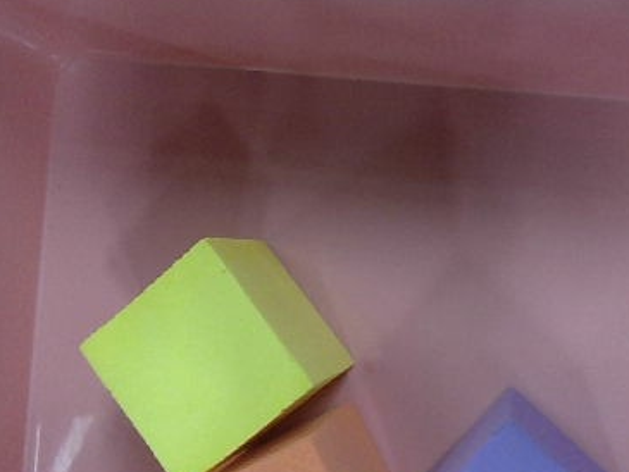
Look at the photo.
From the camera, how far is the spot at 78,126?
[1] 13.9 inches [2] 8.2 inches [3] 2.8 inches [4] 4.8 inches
1
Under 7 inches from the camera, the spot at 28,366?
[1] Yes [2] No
2
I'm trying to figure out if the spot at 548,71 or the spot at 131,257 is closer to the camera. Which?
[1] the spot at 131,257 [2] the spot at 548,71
2
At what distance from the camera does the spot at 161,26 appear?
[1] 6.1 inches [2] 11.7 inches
2
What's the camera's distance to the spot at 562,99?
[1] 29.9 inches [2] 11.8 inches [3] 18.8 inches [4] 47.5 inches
2
